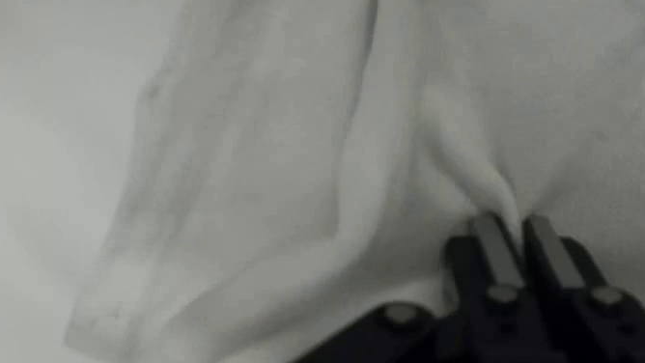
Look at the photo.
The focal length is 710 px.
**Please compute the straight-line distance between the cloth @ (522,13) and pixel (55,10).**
0.123 m

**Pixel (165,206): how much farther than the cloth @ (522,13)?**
0.032 m

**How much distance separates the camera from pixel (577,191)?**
0.161 m

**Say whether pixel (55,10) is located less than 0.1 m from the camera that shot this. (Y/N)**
N

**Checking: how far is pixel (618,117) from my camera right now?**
0.157 m

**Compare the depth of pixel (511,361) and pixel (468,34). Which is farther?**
Pixel (468,34)

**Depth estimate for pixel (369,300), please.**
0.177 m

